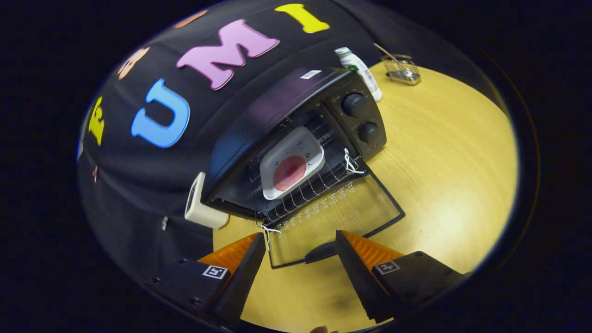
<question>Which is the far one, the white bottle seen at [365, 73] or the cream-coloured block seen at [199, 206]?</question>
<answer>the cream-coloured block</answer>
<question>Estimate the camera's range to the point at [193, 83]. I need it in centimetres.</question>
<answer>38.7 cm</answer>
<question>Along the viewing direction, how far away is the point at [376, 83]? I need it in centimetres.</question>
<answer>28.9 cm</answer>
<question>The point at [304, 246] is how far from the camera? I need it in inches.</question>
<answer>11.1 in</answer>
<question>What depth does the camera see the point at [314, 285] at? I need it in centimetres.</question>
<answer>21.7 cm</answer>
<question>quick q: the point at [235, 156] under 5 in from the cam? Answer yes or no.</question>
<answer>no</answer>
